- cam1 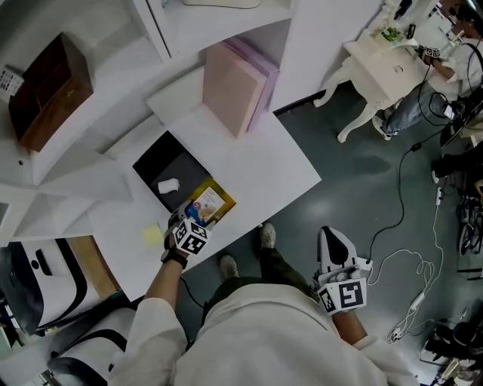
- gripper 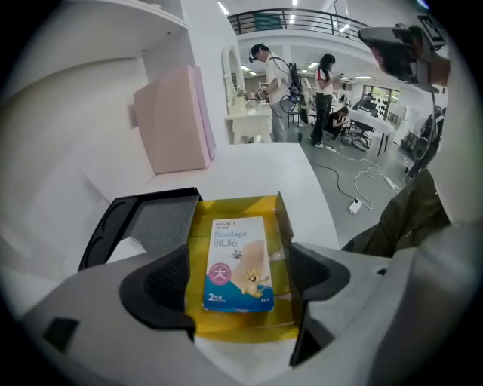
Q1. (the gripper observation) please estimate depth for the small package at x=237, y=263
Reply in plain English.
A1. About 13.9 cm from the camera.

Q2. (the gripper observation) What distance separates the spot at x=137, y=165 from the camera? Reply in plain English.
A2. Roughly 32.1 cm from the viewpoint.

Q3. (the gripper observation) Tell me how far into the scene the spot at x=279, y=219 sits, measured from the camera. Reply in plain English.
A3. 18.4 cm from the camera.

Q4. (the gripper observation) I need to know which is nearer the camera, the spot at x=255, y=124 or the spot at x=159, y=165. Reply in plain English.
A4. The spot at x=159, y=165, by the look of it.

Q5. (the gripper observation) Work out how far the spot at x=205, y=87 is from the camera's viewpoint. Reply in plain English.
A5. That's 63.8 cm.

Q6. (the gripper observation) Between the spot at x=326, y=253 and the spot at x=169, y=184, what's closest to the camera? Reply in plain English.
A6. The closer one is the spot at x=326, y=253.

